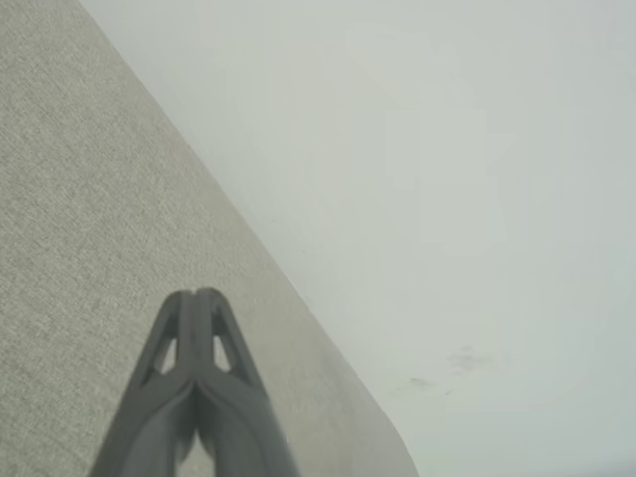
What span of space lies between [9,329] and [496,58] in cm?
59.6

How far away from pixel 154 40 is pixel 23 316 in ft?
1.519

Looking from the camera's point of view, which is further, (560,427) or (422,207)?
(560,427)

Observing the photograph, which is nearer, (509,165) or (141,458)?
(141,458)

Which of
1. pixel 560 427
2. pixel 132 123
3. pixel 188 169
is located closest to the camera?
pixel 132 123

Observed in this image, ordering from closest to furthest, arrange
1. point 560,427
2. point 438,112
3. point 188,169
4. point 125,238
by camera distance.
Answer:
point 125,238 < point 188,169 < point 438,112 < point 560,427

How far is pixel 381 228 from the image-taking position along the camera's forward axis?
29.58 inches

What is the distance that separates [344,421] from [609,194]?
500 millimetres

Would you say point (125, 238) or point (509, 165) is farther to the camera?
point (509, 165)

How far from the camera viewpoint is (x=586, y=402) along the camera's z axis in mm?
1035

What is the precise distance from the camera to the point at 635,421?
1079 mm

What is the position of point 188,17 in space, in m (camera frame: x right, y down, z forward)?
(-0.142, -0.245, 0.557)

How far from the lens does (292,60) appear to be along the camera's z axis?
59.9 centimetres

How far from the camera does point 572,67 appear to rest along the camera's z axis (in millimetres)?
642

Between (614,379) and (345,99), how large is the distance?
2.432 feet

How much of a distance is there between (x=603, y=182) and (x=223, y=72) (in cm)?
51.2

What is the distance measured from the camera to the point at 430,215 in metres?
0.748

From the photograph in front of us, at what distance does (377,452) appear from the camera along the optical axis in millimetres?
556

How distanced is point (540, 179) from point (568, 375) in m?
0.436

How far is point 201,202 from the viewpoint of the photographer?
40.4 cm

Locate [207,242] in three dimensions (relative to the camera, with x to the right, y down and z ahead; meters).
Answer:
(-0.083, 0.002, 0.377)

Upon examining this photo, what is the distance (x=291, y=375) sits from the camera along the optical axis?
41.8cm

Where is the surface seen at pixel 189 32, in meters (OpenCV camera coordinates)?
(-0.144, -0.232, 0.566)
